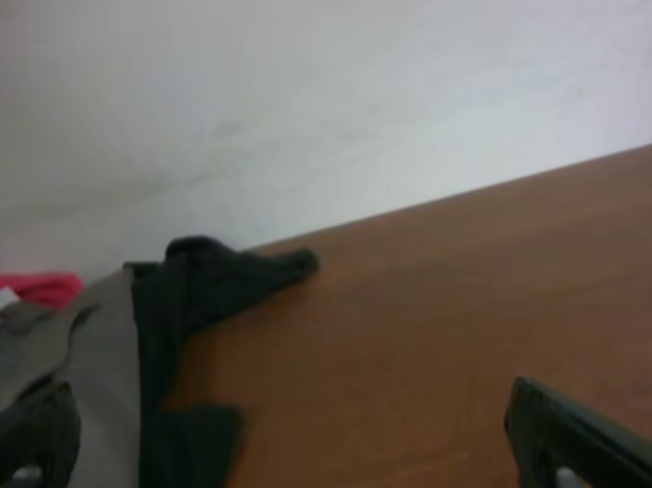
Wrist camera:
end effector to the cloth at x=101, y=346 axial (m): 0.205
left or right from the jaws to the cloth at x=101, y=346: left
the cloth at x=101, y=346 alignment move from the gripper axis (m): 0.153 to the left / 0.151 down
